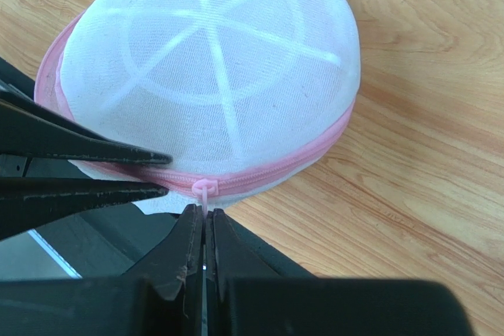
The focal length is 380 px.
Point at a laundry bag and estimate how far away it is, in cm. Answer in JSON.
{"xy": [215, 68], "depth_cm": 16.9}
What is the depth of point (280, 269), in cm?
27.4
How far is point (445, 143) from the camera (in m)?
0.215
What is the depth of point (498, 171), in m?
0.202
